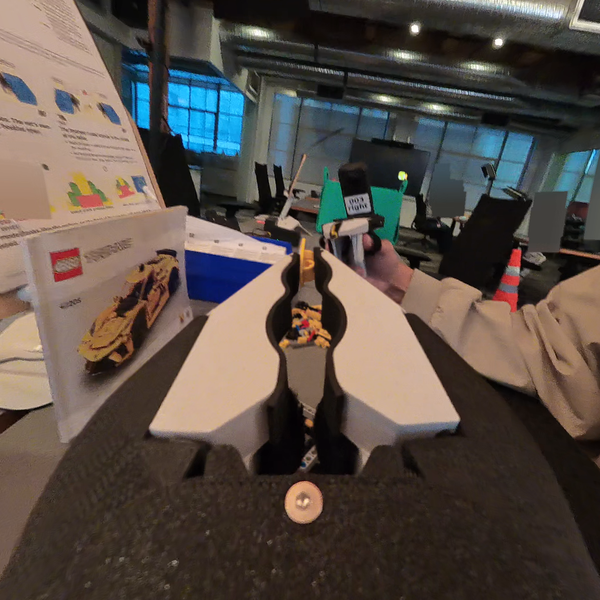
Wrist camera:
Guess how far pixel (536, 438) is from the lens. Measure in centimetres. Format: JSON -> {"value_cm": 36.4}
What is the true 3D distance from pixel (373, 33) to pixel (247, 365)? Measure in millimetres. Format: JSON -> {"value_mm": 5734}
